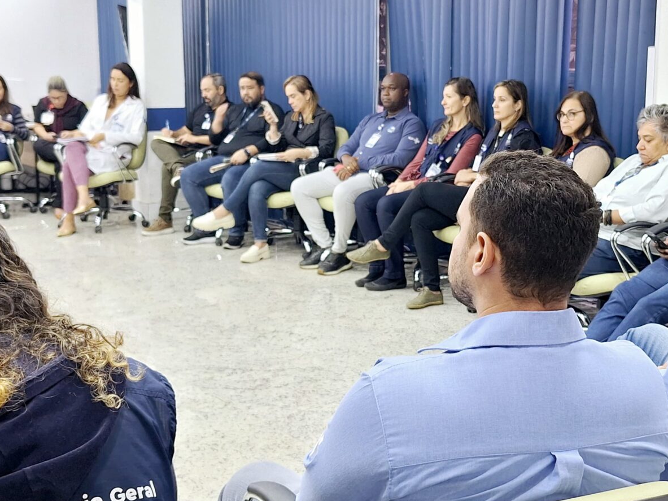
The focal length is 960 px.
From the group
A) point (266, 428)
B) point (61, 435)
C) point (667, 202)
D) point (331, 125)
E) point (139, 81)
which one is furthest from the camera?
point (139, 81)

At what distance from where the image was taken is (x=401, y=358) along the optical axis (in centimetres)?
137

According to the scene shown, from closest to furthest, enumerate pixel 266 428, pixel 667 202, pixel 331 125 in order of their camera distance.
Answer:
1. pixel 266 428
2. pixel 667 202
3. pixel 331 125

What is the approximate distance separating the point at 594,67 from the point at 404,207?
4.42ft

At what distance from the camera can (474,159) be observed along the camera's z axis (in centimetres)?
555

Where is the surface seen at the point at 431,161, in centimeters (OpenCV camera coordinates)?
(59, -54, 575)

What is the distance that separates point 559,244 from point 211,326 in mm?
3528

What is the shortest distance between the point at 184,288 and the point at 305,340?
4.27 feet

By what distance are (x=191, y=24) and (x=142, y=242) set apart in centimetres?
266

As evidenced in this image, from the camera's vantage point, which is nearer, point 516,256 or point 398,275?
point 516,256

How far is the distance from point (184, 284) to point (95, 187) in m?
2.46

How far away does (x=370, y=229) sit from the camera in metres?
5.82

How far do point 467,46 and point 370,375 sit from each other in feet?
16.5

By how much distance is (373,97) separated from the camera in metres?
6.82

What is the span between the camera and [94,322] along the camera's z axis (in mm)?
4861

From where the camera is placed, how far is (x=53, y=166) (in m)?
8.23

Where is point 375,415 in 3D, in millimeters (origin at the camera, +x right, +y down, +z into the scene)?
(57, 224, 1301)

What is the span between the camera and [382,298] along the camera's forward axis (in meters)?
5.41

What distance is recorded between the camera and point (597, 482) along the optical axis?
1.36 meters

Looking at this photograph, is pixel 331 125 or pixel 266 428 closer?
pixel 266 428

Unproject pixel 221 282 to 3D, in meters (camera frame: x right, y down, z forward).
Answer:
(-0.67, 0.19, 5.79)

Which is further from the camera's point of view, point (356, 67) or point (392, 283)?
point (356, 67)

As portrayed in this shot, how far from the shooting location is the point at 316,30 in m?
7.35
